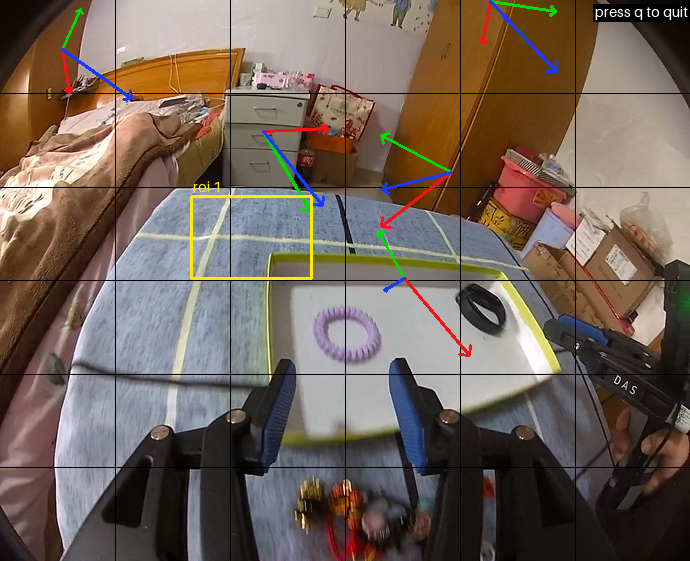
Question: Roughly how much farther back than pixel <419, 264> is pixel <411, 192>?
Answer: 1032 mm.

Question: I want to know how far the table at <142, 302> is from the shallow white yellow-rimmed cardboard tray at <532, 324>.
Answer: 396 mm.

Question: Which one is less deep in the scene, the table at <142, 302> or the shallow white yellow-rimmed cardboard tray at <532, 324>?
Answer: The table.

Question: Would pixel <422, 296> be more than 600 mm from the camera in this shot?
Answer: Nope.

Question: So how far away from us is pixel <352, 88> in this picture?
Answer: 1262 mm.

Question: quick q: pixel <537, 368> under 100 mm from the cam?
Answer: Nope.

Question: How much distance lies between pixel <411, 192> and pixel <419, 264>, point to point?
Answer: 1191 mm.

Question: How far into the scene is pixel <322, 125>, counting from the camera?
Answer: 1306 mm.

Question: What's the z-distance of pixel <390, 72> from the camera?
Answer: 1184 mm.

